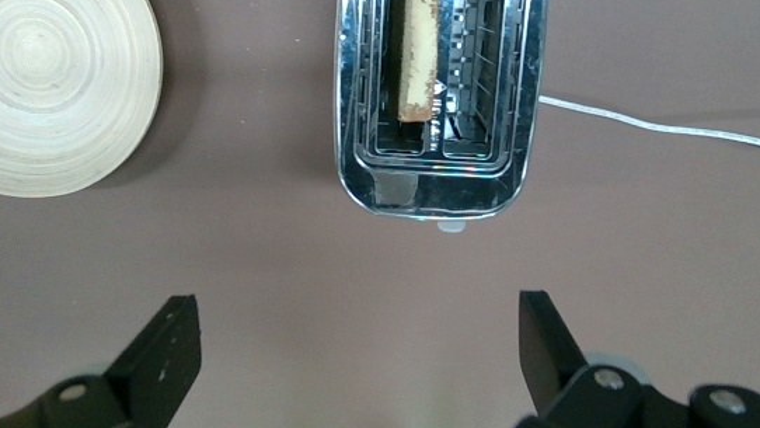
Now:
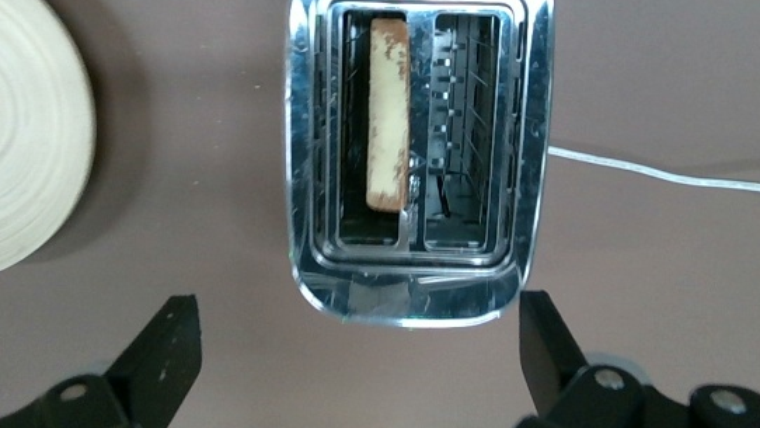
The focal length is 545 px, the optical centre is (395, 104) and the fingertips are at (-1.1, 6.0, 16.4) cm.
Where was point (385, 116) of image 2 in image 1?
[420, 44]
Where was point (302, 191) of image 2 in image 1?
[348, 109]
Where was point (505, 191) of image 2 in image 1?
[507, 113]
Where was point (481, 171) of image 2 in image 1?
[487, 102]
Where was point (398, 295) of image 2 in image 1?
[422, 193]
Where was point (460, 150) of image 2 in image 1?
[469, 91]
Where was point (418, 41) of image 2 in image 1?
out of view
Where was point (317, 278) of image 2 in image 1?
[357, 179]
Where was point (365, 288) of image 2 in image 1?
[395, 187]
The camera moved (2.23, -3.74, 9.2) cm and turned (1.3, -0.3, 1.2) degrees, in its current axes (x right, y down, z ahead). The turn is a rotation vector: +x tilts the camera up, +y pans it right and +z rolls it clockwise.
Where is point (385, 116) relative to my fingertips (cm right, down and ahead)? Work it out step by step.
Match in image 1: (420, 44)
Lens distortion: small
Corrected for the turn = (420, 44) rotated by (-1.3, 0.3, -1.2) degrees = (422, 56)
Parallax in y = 56 - 116 = -60 px
Pixels from centre = 56 - 104 = -48 px
Depth = (focal length * move down - pixels from centre * move ahead) / parallax = (545 * (-3.74) - (-48) * 9.2) / (-60) = (-2038.3 - (-441.6)) / (-60) = -1596.7 / (-60) = 26.6 cm
Right of the camera = (x - centre x) * depth / focal length = (385 - 395) * 26.6 / 545 = -0.5 cm
Down from the camera = (y - centre y) * depth / focal length = (116 - 104) * 26.6 / 545 = 0.6 cm
From the fingertips = (right, down, depth) - fingertips = (-0.5, 0.6, 26.6) - (-1.1, 6.0, 16.4) = (0.6, -5.4, 10.2) cm
Between the fingers? no
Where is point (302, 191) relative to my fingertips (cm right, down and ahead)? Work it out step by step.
Match in image 1: (348, 109)
Lens distortion: small
Corrected for the turn = (348, 109) rotated by (-1.3, 0.3, -1.2) degrees = (351, 122)
Parallax in y = 122 - 191 = -69 px
Pixels from centre = 122 - 104 = 18 px
Depth = (focal length * move down - pixels from centre * move ahead) / parallax = (545 * (-3.74) - 18 * 9.2) / (-69) = (-2038.3 - 165.6) / (-69) = -2203.9 / (-69) = 31.9 cm
Right of the camera = (x - centre x) * depth / focal length = (302 - 395) * 31.9 / 545 = -5.4 cm
Down from the camera = (y - centre y) * depth / focal length = (191 - 104) * 31.9 / 545 = 5.1 cm
From the fingertips = (right, down, depth) - fingertips = (-5.4, 5.1, 31.9) - (-1.1, 6.0, 16.4) = (-4.3, -0.9, 15.5) cm
Between the fingers? no
